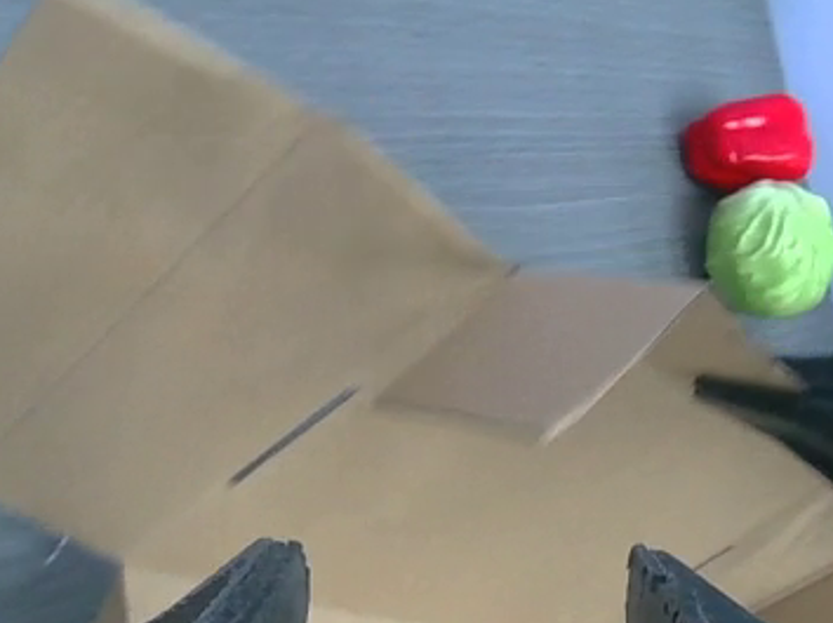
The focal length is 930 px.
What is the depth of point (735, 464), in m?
0.337
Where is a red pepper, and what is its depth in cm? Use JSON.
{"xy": [756, 137], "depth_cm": 65.5}
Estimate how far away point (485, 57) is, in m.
0.569
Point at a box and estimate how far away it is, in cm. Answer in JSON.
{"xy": [161, 313], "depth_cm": 23.3}
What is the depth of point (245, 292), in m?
0.233
